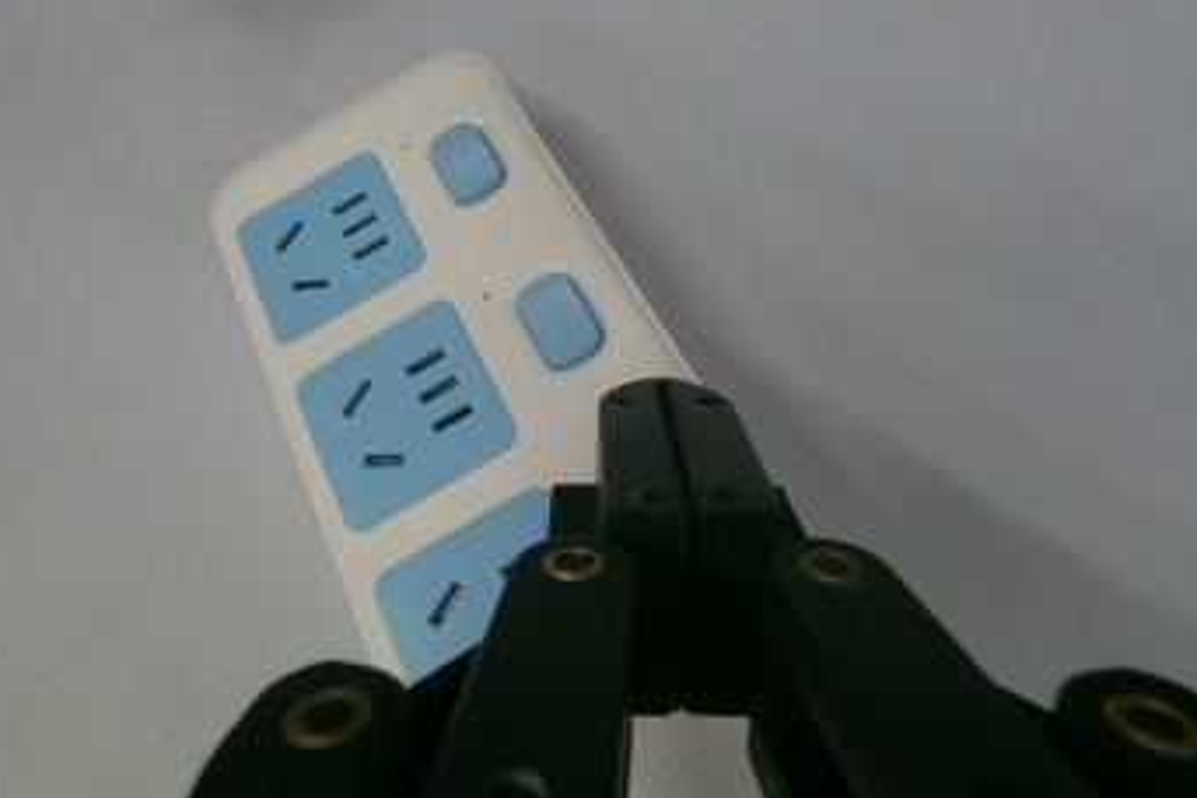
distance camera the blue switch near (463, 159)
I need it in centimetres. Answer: 15.3 cm
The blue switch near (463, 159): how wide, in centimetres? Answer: 1.1 cm
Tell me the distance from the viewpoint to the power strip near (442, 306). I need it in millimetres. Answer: 143 mm
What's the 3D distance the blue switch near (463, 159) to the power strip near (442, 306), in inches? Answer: 1.3 in
